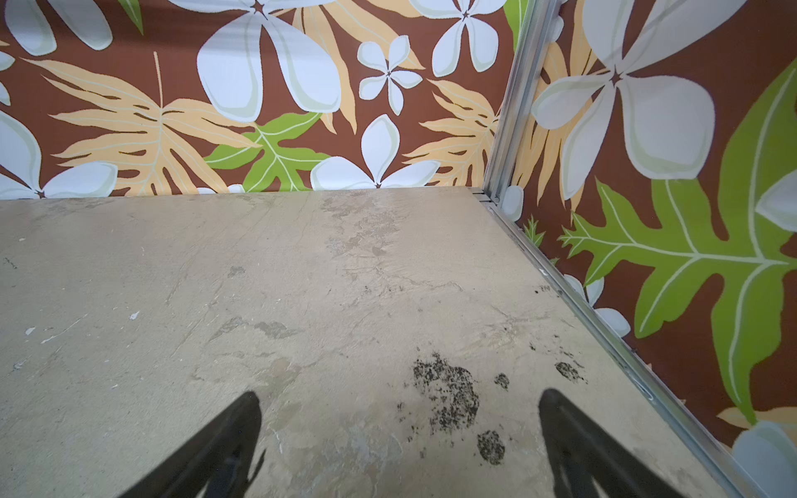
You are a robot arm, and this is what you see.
Where is the leaf @ <280, 163> left-right relative to the gripper fingers, and how far (centimetres)?
Left 19.3 cm.
depth from camera for the leaf @ <280, 163>
[centimetres]
45.7 cm.
